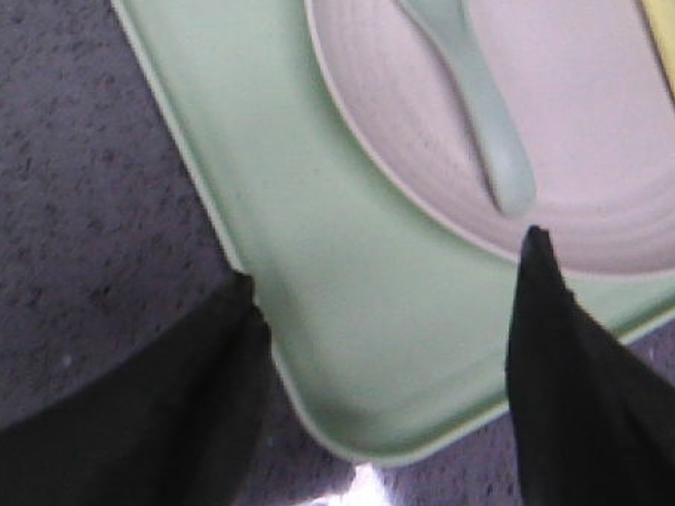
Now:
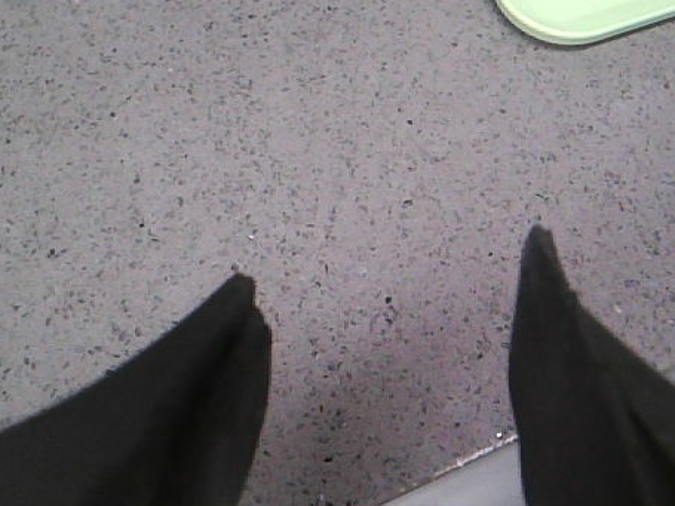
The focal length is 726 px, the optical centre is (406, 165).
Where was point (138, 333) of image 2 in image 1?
out of view
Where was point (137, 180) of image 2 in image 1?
out of view
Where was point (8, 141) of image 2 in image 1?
out of view
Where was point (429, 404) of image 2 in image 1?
out of view
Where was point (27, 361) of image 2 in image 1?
out of view
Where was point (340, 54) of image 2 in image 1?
out of view
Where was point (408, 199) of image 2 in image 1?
out of view
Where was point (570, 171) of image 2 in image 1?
out of view
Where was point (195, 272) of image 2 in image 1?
out of view
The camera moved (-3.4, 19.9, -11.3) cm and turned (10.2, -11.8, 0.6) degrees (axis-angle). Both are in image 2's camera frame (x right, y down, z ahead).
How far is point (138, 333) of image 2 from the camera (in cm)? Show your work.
Match in image 1: out of view, so can't triangulate
Depth by eye ≈ 26.7 cm
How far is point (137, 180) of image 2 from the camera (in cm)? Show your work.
Match in image 1: out of view, so can't triangulate
Depth by eye ≈ 29.4 cm
